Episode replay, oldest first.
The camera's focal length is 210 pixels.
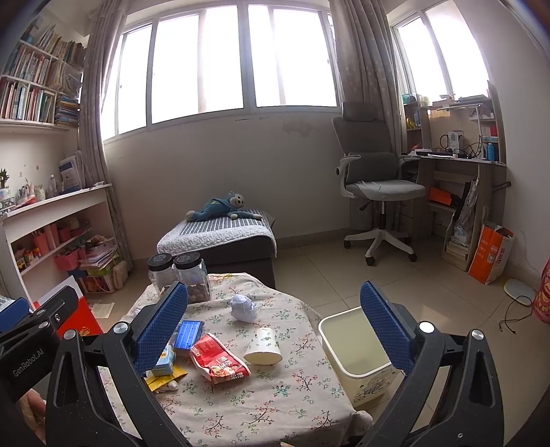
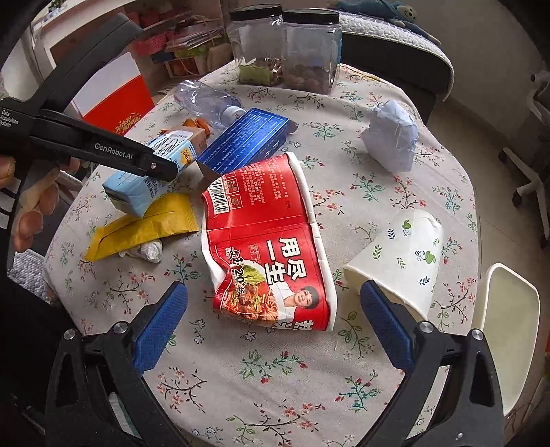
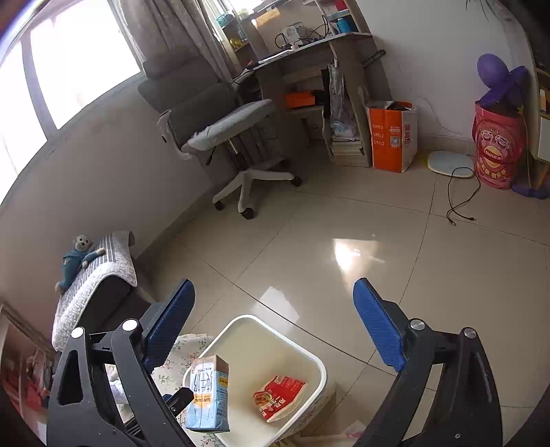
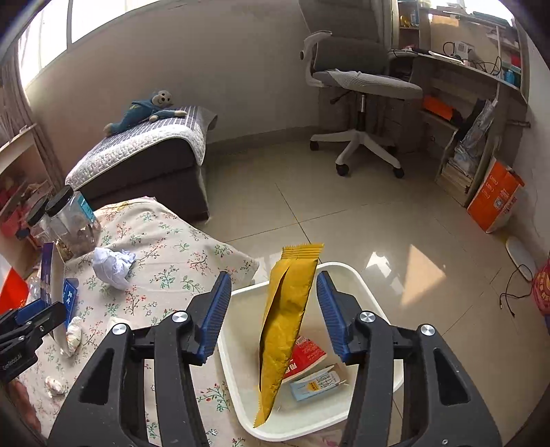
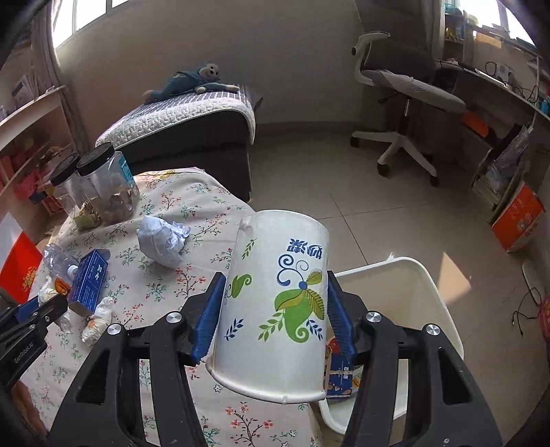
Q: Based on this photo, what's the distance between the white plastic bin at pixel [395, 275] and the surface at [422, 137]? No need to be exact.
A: around 131 cm
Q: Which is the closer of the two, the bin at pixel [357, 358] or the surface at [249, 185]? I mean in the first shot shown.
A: the bin at pixel [357, 358]
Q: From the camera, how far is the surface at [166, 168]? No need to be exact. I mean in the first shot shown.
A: around 136 cm
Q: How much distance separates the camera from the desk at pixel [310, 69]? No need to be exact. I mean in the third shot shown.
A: around 105 cm
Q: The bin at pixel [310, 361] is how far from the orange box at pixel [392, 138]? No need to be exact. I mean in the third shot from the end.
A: around 95 cm
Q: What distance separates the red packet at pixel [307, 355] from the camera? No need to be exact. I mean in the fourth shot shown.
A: around 40 cm
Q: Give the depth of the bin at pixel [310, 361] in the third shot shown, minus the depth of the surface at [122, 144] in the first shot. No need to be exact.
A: -96 cm
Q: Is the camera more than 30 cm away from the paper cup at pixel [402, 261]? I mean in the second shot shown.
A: no
